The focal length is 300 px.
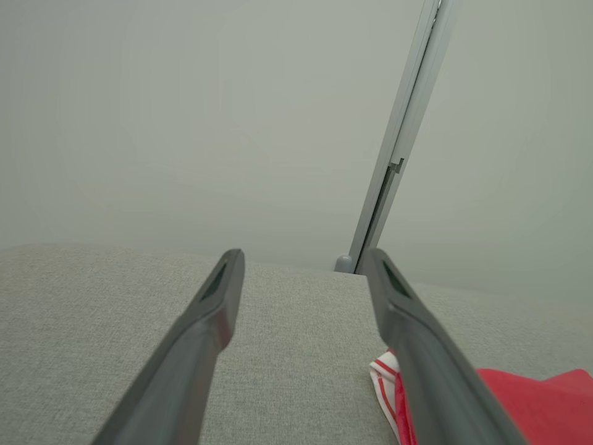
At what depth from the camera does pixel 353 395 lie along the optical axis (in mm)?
228

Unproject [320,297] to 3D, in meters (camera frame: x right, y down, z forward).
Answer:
(0.029, 0.089, 0.353)

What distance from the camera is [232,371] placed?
0.764 feet

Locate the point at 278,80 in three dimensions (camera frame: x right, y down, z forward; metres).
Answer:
(-0.034, -0.277, 0.601)

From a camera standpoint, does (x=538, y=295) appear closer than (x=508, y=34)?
No

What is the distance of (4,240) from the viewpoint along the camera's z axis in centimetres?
70.0

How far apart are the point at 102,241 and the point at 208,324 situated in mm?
762

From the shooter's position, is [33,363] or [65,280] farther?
[65,280]

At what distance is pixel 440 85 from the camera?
24.07 inches

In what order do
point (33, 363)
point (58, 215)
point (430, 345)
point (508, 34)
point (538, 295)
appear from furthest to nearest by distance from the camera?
1. point (538, 295)
2. point (58, 215)
3. point (508, 34)
4. point (33, 363)
5. point (430, 345)

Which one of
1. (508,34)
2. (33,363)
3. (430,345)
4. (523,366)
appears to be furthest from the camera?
(508,34)

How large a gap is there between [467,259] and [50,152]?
3.271 feet

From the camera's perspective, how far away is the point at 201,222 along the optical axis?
0.704 meters

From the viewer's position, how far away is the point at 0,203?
666 mm

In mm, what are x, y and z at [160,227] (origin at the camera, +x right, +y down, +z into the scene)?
(-310, 13, 705)

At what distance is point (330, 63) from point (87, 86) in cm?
46.8

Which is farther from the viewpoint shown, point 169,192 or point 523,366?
point 169,192

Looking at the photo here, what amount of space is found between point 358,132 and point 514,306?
17.06 inches

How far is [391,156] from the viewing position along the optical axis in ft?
2.192

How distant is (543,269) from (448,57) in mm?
637

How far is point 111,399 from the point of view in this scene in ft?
0.649

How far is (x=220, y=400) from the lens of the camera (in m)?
0.208

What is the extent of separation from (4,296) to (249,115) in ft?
1.580
